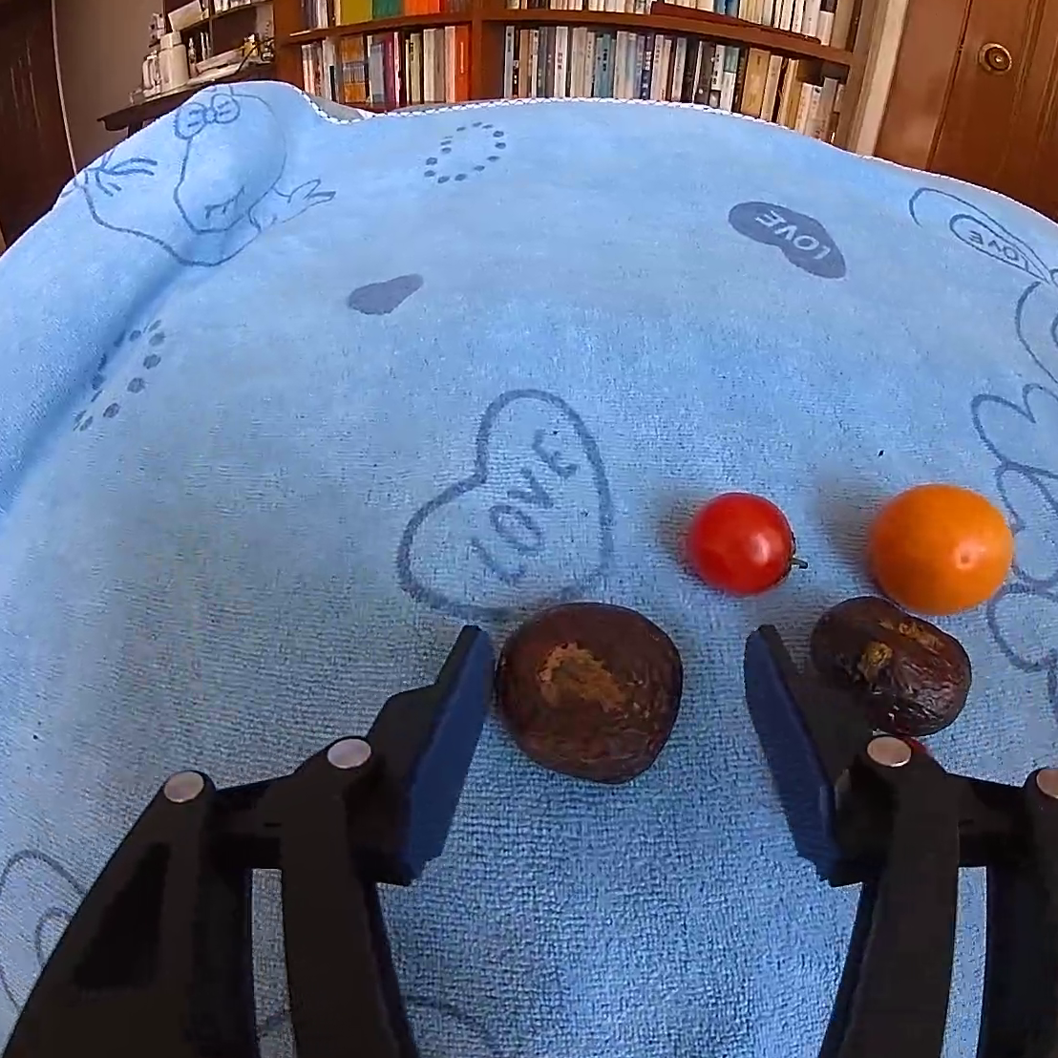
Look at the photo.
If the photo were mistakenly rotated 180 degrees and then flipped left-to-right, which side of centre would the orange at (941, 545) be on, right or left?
right
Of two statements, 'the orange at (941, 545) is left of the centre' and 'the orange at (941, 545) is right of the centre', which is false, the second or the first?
the first
